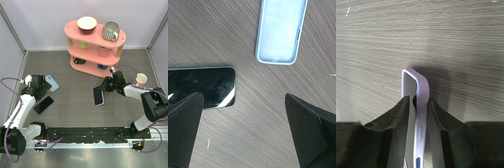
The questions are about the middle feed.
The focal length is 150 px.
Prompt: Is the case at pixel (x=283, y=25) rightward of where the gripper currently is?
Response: yes

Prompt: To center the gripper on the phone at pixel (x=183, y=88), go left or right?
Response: left

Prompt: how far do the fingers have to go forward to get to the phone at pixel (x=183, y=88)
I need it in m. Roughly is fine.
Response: 0.05 m

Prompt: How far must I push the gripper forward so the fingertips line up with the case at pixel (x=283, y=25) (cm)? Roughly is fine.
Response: 14 cm

